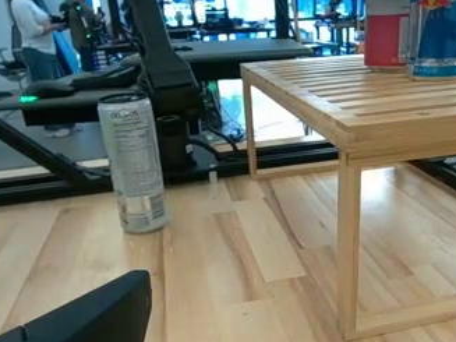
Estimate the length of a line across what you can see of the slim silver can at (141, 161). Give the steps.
True size ≈ 5.5 cm
Opposite edges: (110, 167), (160, 158)
Apparent size = sqrt((160 - 110)^2 + (167 - 158)^2) = 51 px
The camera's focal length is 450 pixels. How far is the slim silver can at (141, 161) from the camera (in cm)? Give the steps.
Depth = focal length * true size / apparent size = 450 * 5.5 / 51 = 48.5 cm
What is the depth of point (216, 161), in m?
0.706
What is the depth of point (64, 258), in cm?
49.0
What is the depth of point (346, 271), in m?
0.328
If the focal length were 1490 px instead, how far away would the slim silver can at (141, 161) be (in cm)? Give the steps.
Depth = focal length * true size / apparent size = 1490 * 5.5 / 51 = 160.7 cm
